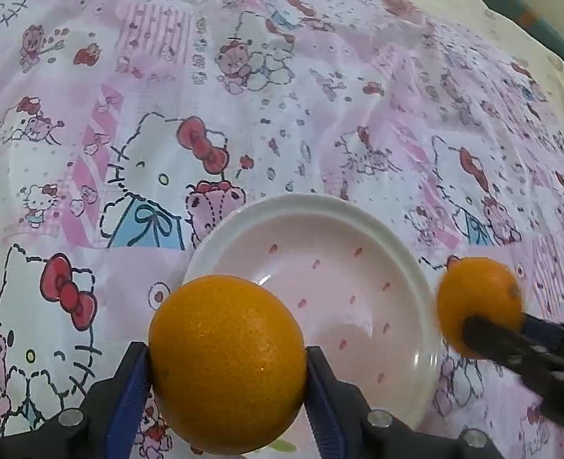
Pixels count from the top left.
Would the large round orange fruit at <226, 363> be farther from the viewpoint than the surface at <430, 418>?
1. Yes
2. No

2

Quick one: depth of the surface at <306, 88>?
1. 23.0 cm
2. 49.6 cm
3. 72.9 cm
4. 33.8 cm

4

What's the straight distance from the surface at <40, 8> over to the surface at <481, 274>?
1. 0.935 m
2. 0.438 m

2

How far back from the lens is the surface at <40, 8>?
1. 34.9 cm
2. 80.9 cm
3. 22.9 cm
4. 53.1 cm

3

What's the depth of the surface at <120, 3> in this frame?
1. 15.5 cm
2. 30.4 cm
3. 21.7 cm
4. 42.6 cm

2

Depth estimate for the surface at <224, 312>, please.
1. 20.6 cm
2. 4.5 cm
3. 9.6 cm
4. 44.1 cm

3

